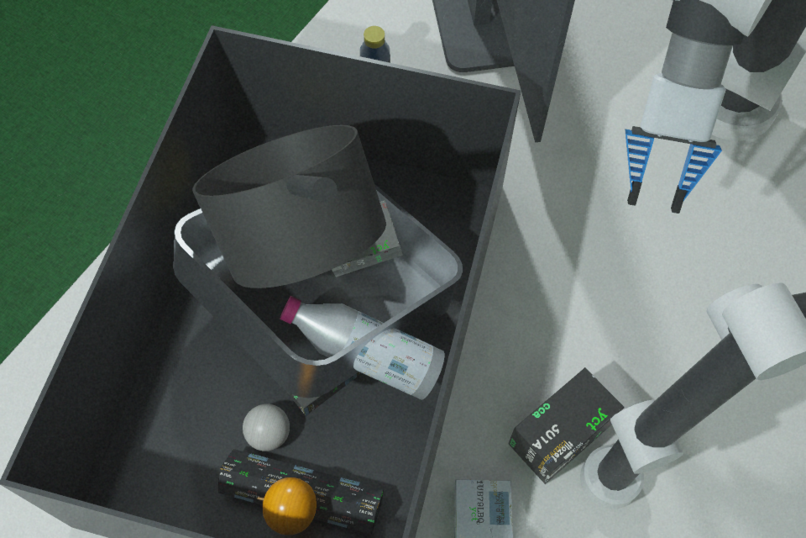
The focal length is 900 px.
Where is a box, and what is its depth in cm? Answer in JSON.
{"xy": [564, 424], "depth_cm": 106.1}
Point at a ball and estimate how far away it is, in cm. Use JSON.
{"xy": [266, 427], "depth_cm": 107.0}
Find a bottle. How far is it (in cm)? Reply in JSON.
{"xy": [379, 356], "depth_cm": 102.9}
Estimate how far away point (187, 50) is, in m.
2.407
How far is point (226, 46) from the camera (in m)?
1.161
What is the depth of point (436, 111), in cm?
116.7
